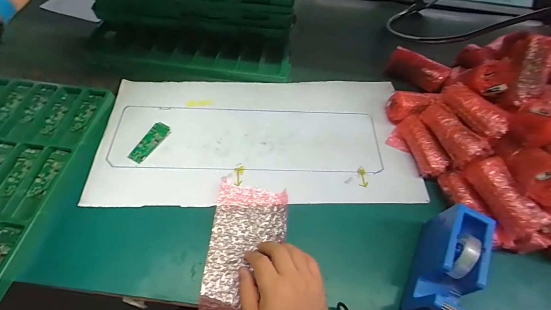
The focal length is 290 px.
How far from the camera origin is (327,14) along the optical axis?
72.2 centimetres

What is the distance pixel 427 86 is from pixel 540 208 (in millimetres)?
288

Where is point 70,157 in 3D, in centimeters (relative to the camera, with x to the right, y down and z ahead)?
(-29.7, 0.4, 42.5)

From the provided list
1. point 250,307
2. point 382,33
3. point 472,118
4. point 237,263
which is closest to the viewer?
point 250,307

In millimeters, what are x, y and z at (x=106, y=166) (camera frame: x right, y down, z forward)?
(-251, 17, 435)

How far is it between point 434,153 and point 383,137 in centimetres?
8.3

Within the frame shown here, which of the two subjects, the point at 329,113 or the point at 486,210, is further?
the point at 329,113

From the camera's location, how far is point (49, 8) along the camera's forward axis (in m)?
0.658

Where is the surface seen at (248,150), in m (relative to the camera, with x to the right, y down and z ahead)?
(-0.043, -0.007, 0.467)

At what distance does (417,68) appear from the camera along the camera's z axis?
0.555 meters

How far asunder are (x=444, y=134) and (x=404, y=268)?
20.3 cm

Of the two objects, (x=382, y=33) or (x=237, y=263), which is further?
(x=382, y=33)

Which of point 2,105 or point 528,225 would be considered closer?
point 528,225

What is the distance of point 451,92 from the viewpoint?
453 mm

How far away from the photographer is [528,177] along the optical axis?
357 mm

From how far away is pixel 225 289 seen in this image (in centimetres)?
35.3

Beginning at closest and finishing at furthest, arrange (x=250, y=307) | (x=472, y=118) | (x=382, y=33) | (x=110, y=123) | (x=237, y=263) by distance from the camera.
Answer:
(x=250, y=307) < (x=237, y=263) < (x=472, y=118) < (x=110, y=123) < (x=382, y=33)

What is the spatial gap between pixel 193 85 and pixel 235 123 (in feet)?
0.400

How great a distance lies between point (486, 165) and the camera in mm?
394

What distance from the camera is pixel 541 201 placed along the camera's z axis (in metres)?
0.352

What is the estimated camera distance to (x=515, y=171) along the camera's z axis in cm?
38.2

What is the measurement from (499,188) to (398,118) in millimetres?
177

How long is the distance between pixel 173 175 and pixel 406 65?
472mm
